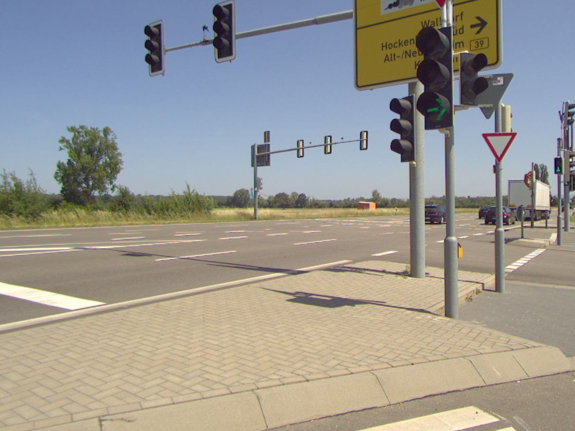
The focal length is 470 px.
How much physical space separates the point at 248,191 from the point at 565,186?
2307 cm

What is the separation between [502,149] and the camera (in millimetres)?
8142

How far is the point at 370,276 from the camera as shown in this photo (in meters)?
8.07

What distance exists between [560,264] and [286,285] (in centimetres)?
781

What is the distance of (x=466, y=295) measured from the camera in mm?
7369

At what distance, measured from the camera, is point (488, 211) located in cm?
3537

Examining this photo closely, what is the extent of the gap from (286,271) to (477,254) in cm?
650

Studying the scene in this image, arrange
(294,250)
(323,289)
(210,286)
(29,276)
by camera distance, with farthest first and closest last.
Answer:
(294,250)
(29,276)
(210,286)
(323,289)

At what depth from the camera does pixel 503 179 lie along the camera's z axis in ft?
151

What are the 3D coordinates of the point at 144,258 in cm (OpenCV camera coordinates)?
(-335, 97, 1113)

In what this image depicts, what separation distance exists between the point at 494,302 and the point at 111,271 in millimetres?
6883

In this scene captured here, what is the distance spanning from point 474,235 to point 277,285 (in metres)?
15.1

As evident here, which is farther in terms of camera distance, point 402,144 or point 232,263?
point 232,263

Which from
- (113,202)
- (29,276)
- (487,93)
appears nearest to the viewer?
(487,93)

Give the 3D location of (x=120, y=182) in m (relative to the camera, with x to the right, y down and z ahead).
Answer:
(-11.34, -2.19, 32.31)

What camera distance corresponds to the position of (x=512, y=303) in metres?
7.20

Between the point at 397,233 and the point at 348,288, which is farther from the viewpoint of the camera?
the point at 397,233

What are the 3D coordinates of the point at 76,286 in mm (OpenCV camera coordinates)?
(-3355, 1086, 7574)

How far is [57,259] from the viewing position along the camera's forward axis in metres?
10.7

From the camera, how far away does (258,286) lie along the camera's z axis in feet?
22.6

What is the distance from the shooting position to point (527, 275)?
9.66 metres

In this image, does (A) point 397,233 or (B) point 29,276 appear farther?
(A) point 397,233

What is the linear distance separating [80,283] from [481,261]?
905 centimetres
